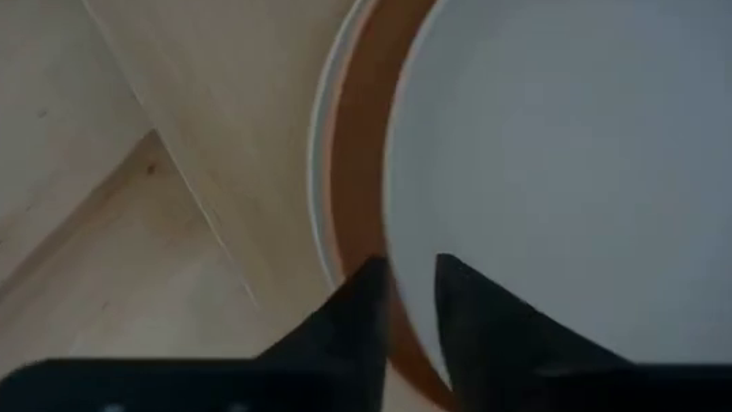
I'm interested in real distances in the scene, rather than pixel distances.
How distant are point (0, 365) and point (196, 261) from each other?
0.075 meters

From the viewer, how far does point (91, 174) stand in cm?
16.9

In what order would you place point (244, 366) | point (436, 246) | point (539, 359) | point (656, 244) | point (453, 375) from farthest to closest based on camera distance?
point (656, 244) > point (436, 246) > point (453, 375) > point (539, 359) > point (244, 366)

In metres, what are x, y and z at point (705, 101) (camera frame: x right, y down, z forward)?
(0.128, -0.040, 0.161)

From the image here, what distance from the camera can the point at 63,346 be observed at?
6.80 inches

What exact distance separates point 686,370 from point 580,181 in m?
0.143

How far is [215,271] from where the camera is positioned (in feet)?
0.623

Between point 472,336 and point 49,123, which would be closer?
point 472,336

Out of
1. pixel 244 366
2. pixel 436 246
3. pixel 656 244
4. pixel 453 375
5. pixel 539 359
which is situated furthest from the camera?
pixel 656 244

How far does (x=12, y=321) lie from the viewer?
165 mm

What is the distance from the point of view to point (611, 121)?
0.535 ft

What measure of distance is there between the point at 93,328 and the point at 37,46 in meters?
0.107

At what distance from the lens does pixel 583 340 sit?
0.064 metres

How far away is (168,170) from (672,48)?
19.7 centimetres

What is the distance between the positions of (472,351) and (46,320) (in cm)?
16.9

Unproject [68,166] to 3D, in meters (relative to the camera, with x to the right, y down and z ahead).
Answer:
(-0.111, -0.015, 0.166)

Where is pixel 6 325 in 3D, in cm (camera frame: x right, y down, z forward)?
(-13.2, 4.4, 16.4)

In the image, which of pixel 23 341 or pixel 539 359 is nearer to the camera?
pixel 539 359

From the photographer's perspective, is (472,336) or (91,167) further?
(91,167)

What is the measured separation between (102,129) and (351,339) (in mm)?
150

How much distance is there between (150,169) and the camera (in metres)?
0.176

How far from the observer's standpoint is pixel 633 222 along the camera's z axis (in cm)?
16.8

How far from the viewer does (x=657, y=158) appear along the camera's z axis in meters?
0.167
